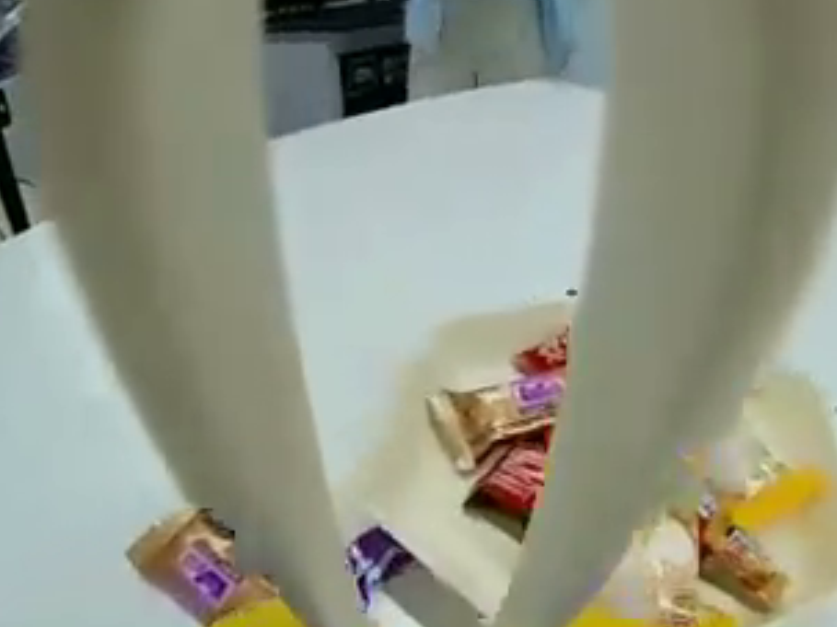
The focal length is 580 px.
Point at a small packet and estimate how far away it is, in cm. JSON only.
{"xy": [509, 487], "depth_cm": 21.4}
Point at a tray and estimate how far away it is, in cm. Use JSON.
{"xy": [404, 476], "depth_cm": 24.5}
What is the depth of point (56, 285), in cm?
41.0
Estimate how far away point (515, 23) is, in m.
1.27
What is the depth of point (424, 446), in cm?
25.5
